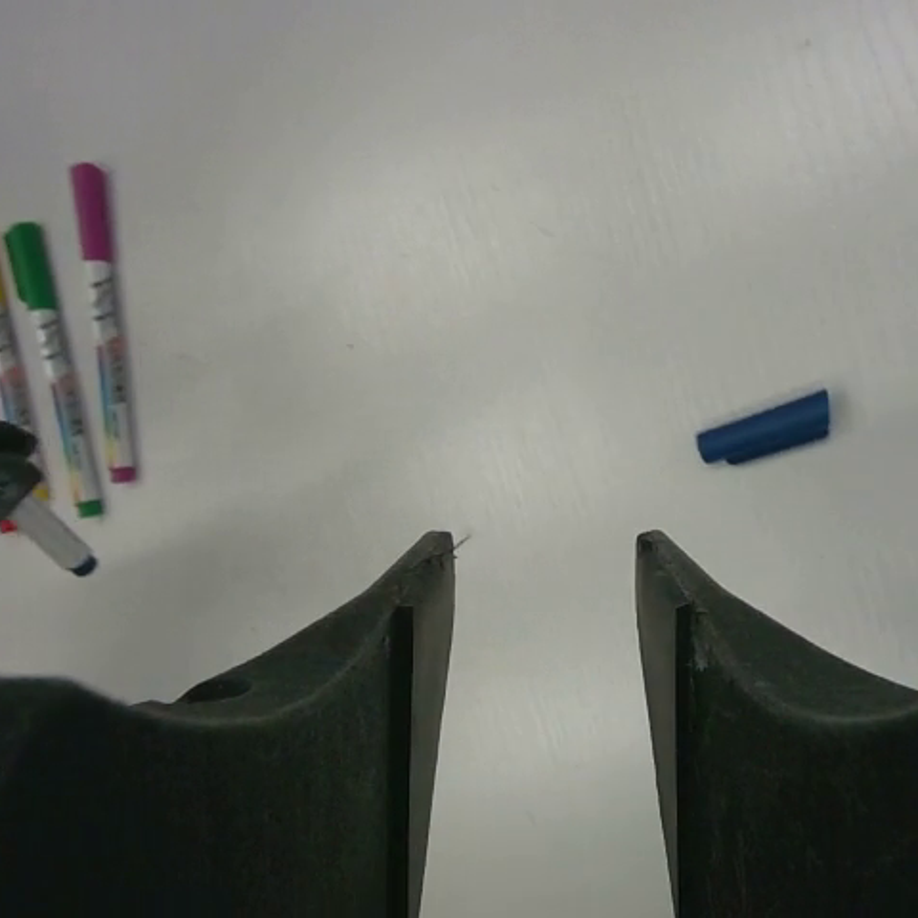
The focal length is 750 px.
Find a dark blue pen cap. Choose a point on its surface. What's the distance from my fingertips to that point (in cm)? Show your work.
Where the fingertips would meet: at (544, 549), depth ≈ 15.0 cm
Dark blue pen cap: at (798, 421), depth ≈ 22.4 cm
Forward = object depth − fingertip depth = 22.4 − 15.0 = 7.4 cm
Right of the fingertips ≈ 7.5 cm
Down from the fingertips ≈ -3.0 cm
Total distance = √(forward² + right² + down²) = √(7.4² + 7.5² + (-3.0)²) = 11.0 cm
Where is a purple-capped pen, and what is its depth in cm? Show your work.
Position in the image: (88, 180)
Edge pixels: (86, 162), (127, 481)
Size in pixels = √((127 − 86)² + (481 − 162)²) = 322 px
True size ≈ 14.1 cm
Depth = focal length × true size ÷ size in pixels = 750 × 14.1 ÷ 322 = 32.8 cm
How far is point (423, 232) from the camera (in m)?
0.274
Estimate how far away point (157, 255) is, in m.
0.324
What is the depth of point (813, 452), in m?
0.230
